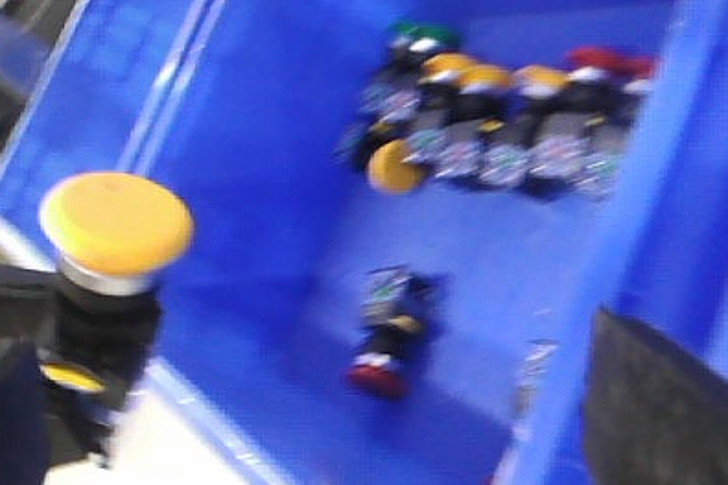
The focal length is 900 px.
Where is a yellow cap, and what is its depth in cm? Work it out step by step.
Position in the image: (118, 224)
Edges: (41, 224), (192, 224)
Span in the image = 192 − 41 = 151 px
Real span ≈ 4.1 cm
Distance from the camera = focal length × real span / span in the image = 900 × 4.1 / 151 = 24.4 cm
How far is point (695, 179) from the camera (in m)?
0.230
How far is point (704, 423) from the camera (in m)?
0.087
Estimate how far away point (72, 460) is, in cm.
26.5
